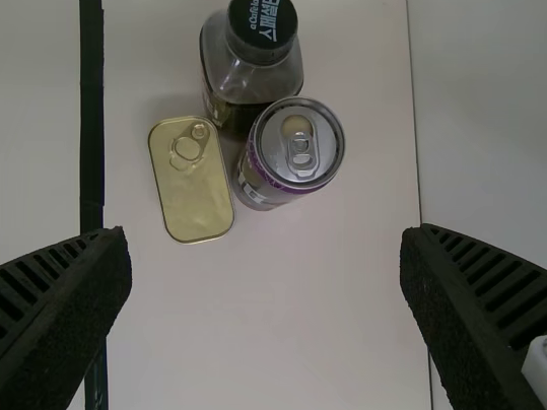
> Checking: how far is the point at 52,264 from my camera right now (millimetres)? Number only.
93
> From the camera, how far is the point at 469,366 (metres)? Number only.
0.070
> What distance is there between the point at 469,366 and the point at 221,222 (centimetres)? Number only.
26.4
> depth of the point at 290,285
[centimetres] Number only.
37.3
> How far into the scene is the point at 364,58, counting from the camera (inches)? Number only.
16.0
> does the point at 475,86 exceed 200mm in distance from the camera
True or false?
true
